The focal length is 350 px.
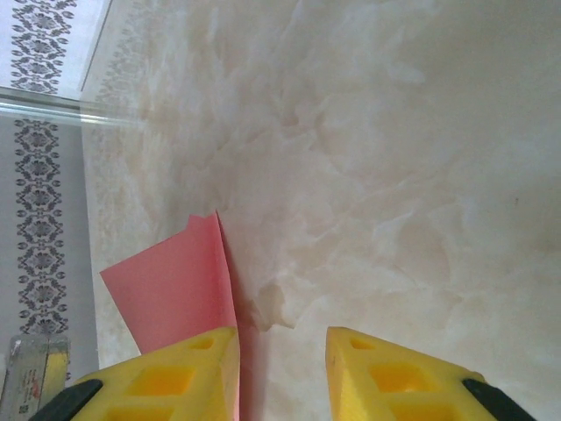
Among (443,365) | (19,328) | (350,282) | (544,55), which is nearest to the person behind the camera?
(443,365)

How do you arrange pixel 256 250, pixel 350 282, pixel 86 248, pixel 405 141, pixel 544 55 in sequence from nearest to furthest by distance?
pixel 544 55 → pixel 405 141 → pixel 350 282 → pixel 256 250 → pixel 86 248

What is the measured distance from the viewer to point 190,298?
252mm

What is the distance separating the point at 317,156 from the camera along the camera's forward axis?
0.564 feet

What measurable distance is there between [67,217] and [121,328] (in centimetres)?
31.9

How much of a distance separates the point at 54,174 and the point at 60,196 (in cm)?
4.8

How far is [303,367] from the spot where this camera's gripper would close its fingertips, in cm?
10.2

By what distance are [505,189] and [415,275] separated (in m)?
0.044

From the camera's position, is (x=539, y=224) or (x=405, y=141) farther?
(x=405, y=141)

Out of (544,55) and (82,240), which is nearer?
(544,55)

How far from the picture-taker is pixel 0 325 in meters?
0.565

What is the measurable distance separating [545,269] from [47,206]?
2.485 feet

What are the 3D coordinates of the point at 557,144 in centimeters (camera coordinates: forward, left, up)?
(9.8, -7.9, 2.0)

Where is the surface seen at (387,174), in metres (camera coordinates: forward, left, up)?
(0.141, -0.044, 0.016)

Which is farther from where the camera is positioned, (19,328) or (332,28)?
(19,328)

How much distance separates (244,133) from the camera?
222mm

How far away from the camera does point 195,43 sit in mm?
275

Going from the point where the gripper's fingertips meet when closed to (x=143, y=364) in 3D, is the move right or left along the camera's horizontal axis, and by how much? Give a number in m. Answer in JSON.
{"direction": "left", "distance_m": 0.029}

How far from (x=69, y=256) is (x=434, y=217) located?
69.8 cm

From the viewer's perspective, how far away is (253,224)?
0.216m

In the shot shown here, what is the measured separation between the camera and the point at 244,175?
22.4cm

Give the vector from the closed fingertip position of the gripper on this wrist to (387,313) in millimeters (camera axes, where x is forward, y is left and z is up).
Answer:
(49, -43, -6)

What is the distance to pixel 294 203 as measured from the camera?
18.6 centimetres

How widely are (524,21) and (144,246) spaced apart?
0.372 meters

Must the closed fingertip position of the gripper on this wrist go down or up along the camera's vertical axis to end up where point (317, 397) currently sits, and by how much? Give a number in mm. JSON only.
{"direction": "down", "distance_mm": 58}

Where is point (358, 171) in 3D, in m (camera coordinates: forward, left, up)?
(0.153, -0.034, 0.019)

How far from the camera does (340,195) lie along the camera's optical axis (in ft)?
0.529
